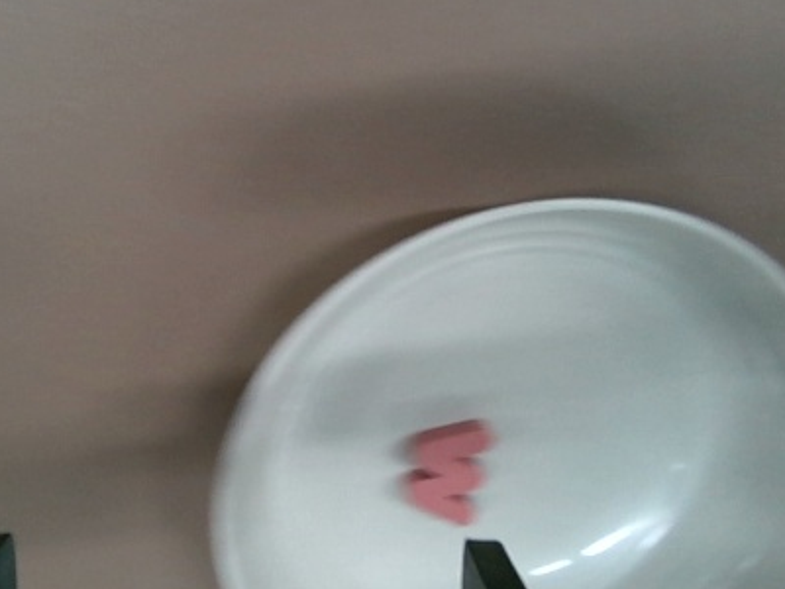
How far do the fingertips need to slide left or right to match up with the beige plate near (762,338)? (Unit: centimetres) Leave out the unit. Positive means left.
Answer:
-15.4
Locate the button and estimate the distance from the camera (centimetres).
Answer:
Button not found
